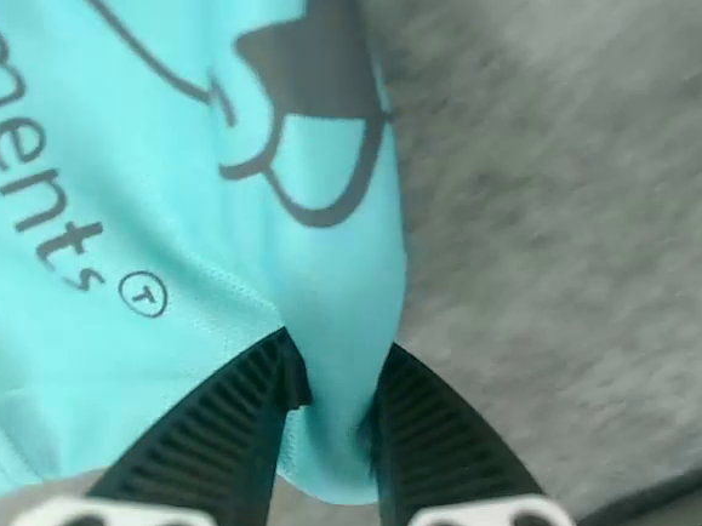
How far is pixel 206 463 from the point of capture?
0.089m

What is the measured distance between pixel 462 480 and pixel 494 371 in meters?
0.108

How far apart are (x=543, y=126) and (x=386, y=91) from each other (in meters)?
0.047

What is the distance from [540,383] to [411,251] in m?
0.069

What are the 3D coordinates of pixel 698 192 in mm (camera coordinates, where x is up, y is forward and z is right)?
(22, 167, 108)

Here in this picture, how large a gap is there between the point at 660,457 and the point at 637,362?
1.78 inches

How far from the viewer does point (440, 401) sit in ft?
0.347

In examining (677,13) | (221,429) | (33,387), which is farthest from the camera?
(33,387)

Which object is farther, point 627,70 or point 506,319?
point 506,319

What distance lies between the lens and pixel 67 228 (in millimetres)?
156

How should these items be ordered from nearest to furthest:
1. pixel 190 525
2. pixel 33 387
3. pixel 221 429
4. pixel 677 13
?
pixel 190 525, pixel 221 429, pixel 677 13, pixel 33 387

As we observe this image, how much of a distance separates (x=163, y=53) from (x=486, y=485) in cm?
12.4

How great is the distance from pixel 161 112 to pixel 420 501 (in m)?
0.115

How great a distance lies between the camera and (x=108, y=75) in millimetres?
143

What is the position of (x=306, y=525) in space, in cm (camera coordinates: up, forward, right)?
(-10.1, 21.3, -1.7)

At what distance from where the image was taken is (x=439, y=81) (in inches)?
6.00

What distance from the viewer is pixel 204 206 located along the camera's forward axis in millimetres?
151

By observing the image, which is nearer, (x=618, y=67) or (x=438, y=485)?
(x=438, y=485)

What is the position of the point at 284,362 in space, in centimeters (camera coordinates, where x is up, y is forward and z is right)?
(-2.2, 11.9, -1.4)

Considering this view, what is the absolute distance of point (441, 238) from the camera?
0.170m

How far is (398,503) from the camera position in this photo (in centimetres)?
8.3

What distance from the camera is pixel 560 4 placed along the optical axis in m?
0.145

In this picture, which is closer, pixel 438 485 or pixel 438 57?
pixel 438 485
